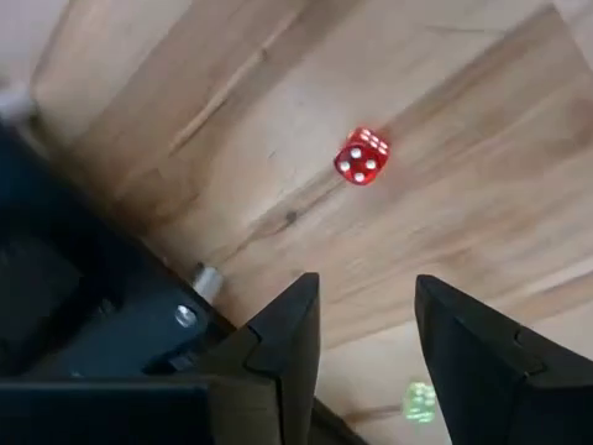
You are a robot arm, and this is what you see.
<question>With the camera held level facing north, which way from centre lies the green die at pixel (420,399), east or west?</question>
<answer>east</answer>
<question>Using a heat-style depth colormap where near is light and far is dark, would the red die at pixel (361,156) or the green die at pixel (420,399) be the darker patch? Answer the green die at pixel (420,399) or the red die at pixel (361,156).</question>
<answer>the green die</answer>
